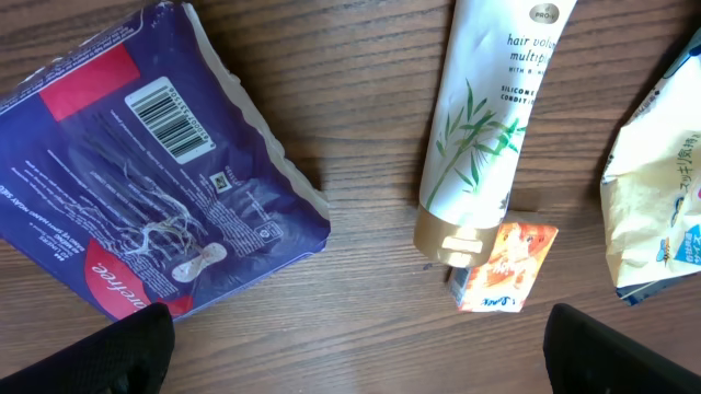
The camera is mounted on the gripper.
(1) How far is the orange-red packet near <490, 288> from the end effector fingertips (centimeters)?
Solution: 18.7
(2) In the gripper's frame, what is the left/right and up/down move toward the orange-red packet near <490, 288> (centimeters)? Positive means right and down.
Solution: (9.8, 9.6)
